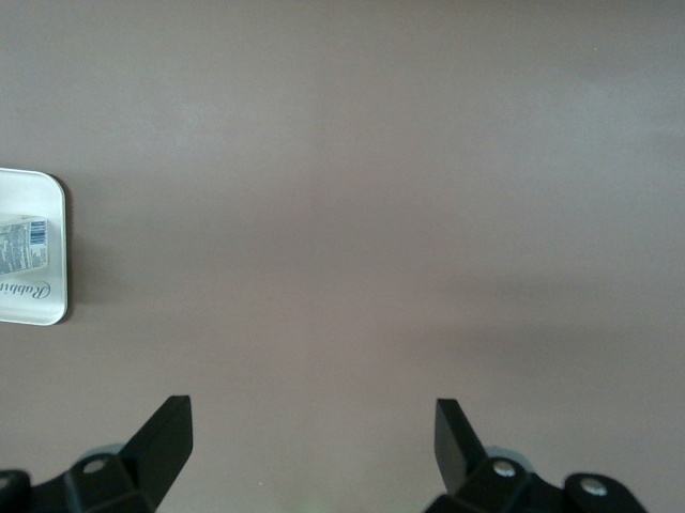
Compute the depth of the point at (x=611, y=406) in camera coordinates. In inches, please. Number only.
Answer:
23.9
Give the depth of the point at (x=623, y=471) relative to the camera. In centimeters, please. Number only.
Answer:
62.7
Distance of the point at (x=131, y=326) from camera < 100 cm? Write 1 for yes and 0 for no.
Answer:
1
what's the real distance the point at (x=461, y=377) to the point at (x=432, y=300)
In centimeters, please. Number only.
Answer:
12.6
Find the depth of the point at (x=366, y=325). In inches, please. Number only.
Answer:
23.4
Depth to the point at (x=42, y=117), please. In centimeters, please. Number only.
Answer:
55.1
